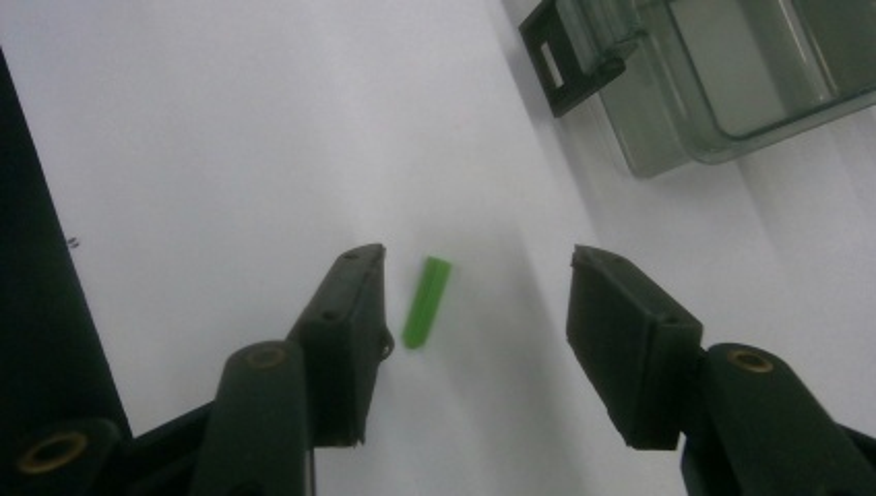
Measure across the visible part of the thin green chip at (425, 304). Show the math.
Actual size ≈ 2.6 cm
Edges: (411, 348), (439, 262)
Size in the image = sqrt((439 - 411)^2 + (348 - 262)^2) = 90 px
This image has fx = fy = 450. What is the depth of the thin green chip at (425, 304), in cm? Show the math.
Distance from the camera = focal length * actual size / size in the image = 450 * 2.6 / 90 = 13.0 cm
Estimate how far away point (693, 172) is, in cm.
13.0
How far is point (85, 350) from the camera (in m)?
0.126
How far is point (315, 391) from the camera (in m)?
0.072
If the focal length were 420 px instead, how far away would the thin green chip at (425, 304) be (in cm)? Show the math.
Distance from the camera = focal length * actual size / size in the image = 420 * 2.6 / 90 = 12.1 cm
